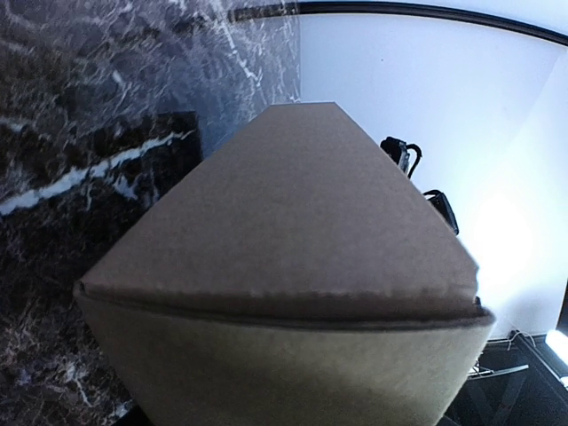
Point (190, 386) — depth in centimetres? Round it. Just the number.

6

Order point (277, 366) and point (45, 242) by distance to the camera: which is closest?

point (277, 366)

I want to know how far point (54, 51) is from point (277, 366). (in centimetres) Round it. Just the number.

13

